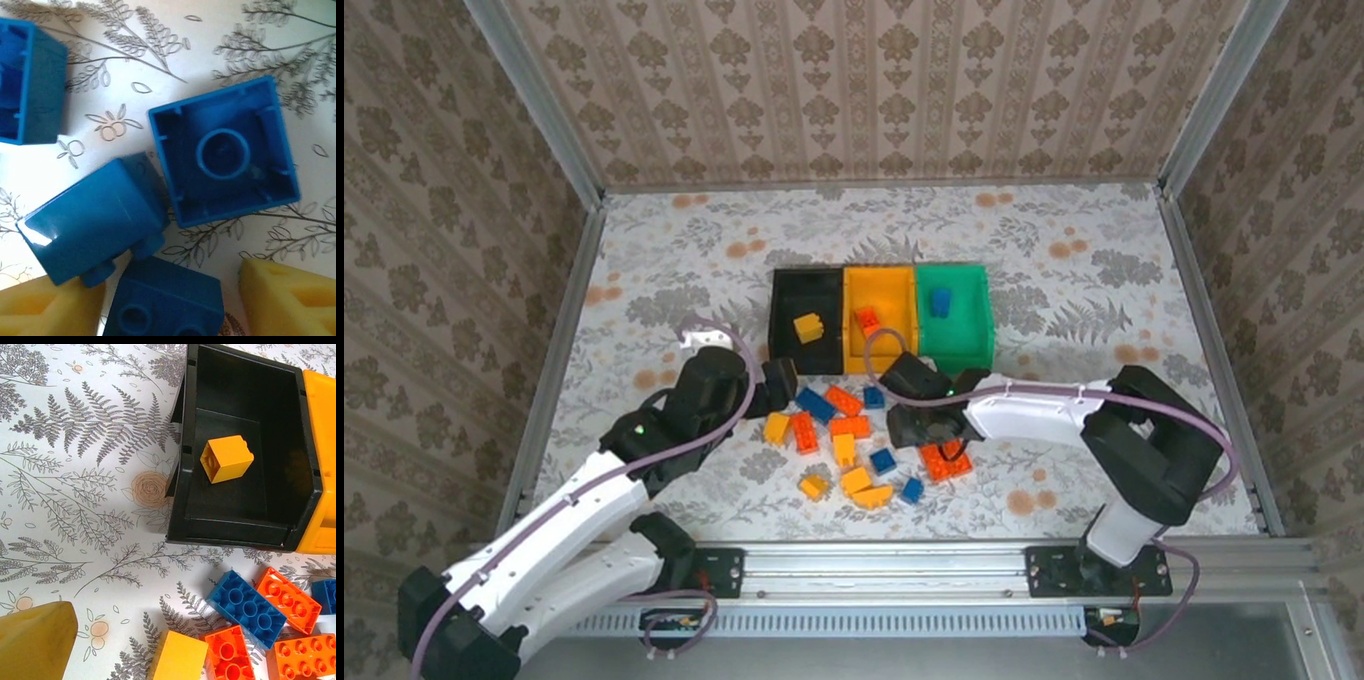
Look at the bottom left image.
How far are the fingers' ends from the long blue brick at (249, 606) (m)?
0.152
How do I reposition the tool tip sideways and up or down so it's aimed at the red-orange brick at (227, 658) (m)? Use signs: + is right and up.
(+0.015, -0.122)
In the tool frame, what's the up-or-down component of the offset to the yellow brick at (179, 655) from the tool axis (m)? Count up as positive.
-0.103
how far sideways is the black bin at (260, 414) from the tool tip
Use m. Count right as positive.
+0.061
